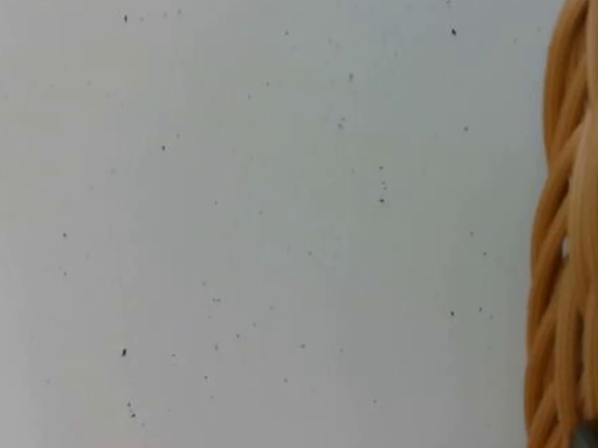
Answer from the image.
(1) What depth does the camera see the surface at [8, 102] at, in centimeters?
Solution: 17.7
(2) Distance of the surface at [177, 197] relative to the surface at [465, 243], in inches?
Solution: 3.1
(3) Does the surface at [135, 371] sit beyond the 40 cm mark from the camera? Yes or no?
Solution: no
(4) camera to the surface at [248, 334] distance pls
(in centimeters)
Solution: 20.2
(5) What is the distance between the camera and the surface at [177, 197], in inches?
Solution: 7.6
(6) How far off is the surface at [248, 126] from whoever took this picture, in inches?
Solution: 7.8
